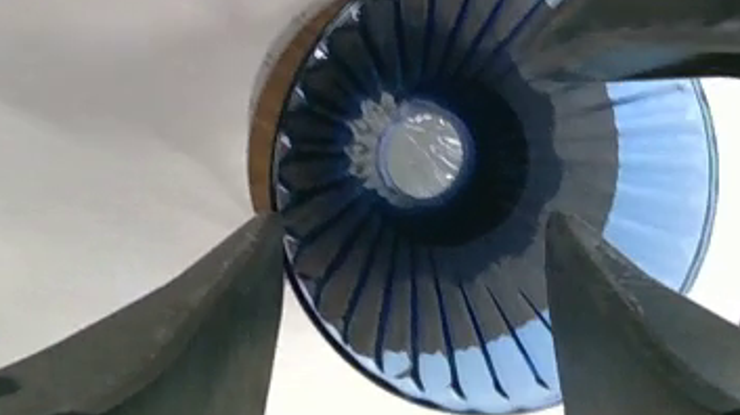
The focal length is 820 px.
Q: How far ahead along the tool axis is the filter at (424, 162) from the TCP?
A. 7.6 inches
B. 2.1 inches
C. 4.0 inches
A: B.
